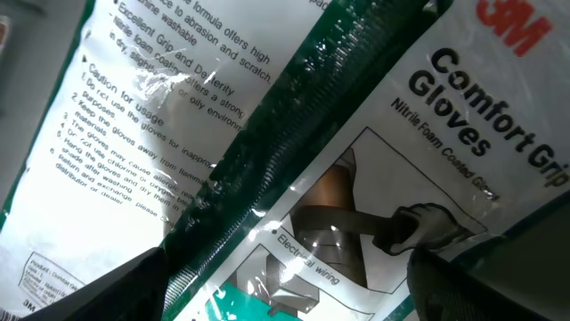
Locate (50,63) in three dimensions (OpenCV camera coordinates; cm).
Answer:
(-6.8, -2.8, 8.2)

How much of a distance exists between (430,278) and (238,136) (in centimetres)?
6.8

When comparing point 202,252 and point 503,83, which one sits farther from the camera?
point 202,252

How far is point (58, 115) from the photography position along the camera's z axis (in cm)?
8.7

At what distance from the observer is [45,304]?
0.367 feet

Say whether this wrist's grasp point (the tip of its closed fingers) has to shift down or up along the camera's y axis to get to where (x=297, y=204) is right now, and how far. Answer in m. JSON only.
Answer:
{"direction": "up", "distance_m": 0.020}

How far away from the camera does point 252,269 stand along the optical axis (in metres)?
0.097

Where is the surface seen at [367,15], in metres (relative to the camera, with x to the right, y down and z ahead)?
(0.020, -0.036, 0.071)

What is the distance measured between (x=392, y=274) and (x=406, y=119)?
50 millimetres

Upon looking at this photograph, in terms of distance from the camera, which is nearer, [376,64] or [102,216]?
[376,64]

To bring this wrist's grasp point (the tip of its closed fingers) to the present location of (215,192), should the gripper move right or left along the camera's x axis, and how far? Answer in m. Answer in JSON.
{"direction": "left", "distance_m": 0.022}

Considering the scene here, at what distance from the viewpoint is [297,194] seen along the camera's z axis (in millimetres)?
87

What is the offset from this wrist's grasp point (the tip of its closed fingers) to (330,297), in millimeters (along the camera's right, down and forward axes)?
(16, 13, 2)

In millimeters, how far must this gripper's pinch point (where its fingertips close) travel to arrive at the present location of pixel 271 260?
5

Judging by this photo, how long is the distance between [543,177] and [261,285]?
0.090 m

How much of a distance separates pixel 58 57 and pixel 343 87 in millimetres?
81

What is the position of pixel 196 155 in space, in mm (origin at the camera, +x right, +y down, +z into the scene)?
(-27, -2, 86)

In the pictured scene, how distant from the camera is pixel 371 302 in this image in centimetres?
9.8

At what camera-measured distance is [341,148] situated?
82mm

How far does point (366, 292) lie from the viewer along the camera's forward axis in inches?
3.78

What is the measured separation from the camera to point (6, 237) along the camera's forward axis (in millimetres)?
105

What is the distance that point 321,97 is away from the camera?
78 millimetres

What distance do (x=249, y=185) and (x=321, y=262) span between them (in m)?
0.035

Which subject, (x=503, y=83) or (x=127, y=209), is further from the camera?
(x=127, y=209)

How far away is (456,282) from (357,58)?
61 mm
